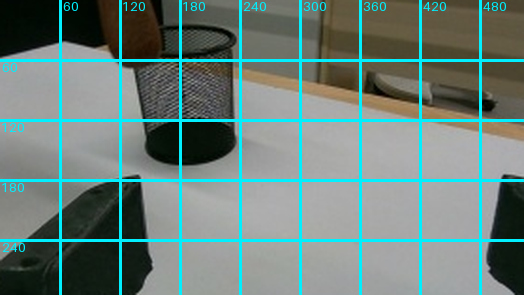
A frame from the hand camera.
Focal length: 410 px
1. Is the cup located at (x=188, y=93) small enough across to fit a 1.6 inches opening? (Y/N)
N.
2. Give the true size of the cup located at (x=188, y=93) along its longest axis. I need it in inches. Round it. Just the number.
5
